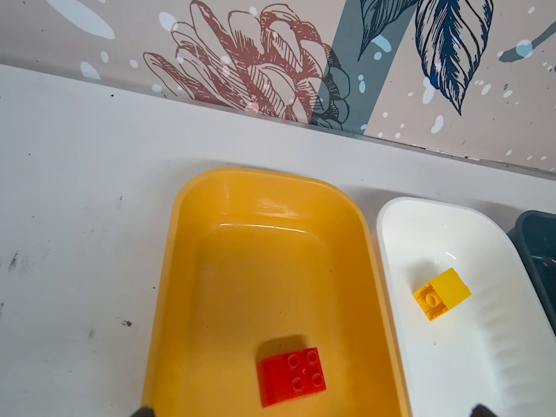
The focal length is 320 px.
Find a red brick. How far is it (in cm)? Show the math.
Position in the image: (290, 377)
Edges: (260, 383), (322, 369)
Span in pixels = √((322 − 260)² + (383 − 369)²) = 64 px
Actual span ≈ 4.9 cm
Depth = focal length × actual span ÷ span in pixels = 320 × 4.9 ÷ 64 = 24.5 cm
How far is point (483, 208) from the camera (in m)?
0.46
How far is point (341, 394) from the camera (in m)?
0.27
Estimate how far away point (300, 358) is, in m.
0.25
